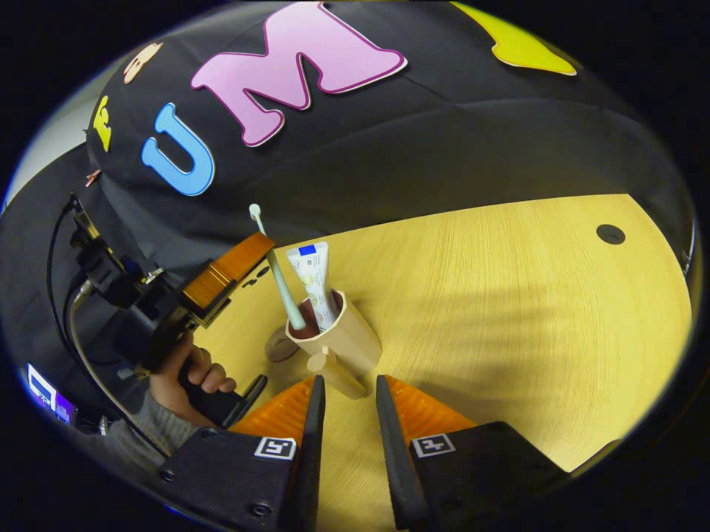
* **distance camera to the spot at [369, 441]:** 0.171 m
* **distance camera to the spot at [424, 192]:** 0.438 m
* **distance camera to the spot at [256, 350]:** 0.392 m
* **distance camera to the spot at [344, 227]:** 0.606 m
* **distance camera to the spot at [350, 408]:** 0.216 m
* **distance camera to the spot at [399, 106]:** 0.292 m
